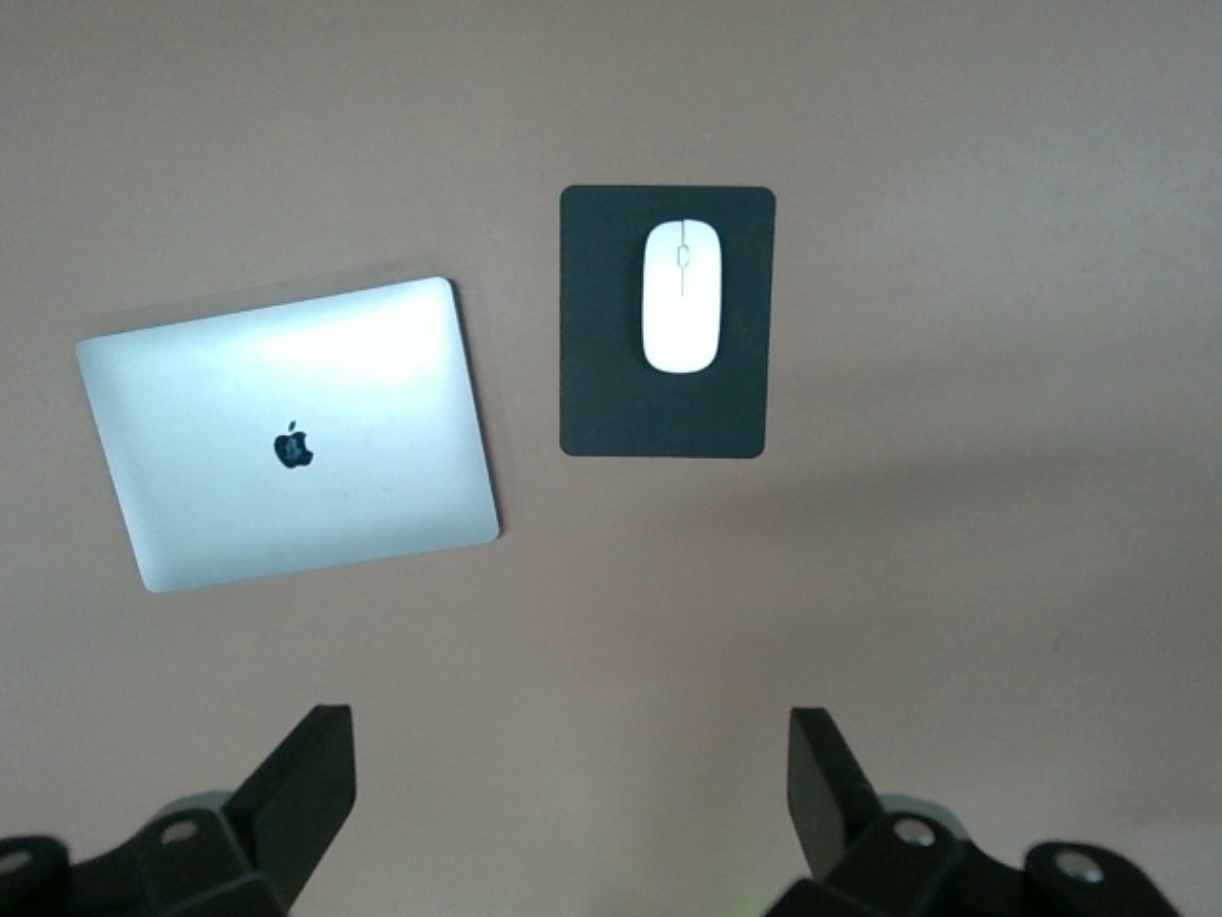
Question: What's smaller in real life, the mouse at (680, 285) or the silver laptop at (291, 438)?
[A] the silver laptop [B] the mouse
Answer: B

Question: With respect to the silver laptop at (291, 438), does the mouse at (680, 285) appear down or up in the frame?
[A] down [B] up
Answer: B

Question: Could you check if the silver laptop at (291, 438) is to the left or right of the mouse at (680, 285) in this image?
[A] left [B] right
Answer: A

